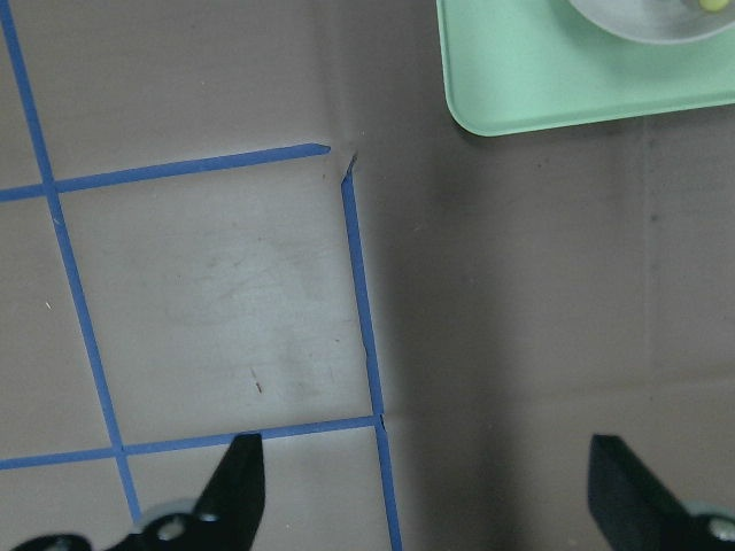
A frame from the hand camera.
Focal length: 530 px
| the spot at pixel (36, 456) observed depth | 49cm. |
| distance to the spot at pixel (442, 512) minus distance to the spot at pixel (180, 64) | 8cm. |
| depth at the spot at pixel (41, 116) | 42cm. |
| the spot at pixel (454, 340) depth | 46cm. |
